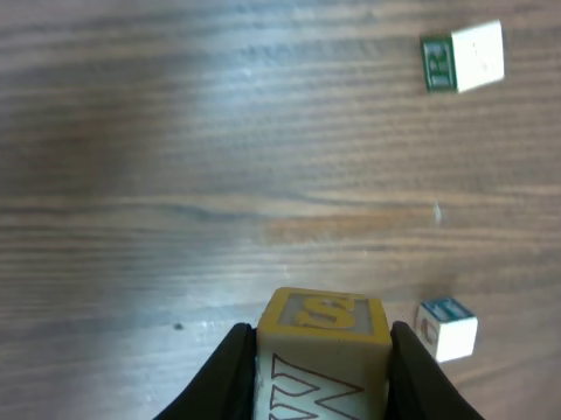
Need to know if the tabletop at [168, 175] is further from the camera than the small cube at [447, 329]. No.
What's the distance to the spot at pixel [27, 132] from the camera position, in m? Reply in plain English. In camera coordinates, the spot at pixel [27, 132] has a depth of 0.188 m.
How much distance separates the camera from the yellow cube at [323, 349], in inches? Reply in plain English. The camera is separated from the yellow cube at [323, 349] by 3.1 in.
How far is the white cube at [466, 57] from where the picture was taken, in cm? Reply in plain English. From the lens, the white cube at [466, 57] is about 19.4 cm away.
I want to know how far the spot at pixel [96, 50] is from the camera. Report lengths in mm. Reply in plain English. From the lens, the spot at pixel [96, 50] is about 184 mm away.
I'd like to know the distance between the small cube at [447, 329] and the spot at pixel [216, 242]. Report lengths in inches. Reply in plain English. The distance separating the small cube at [447, 329] and the spot at pixel [216, 242] is roughly 6.5 in.
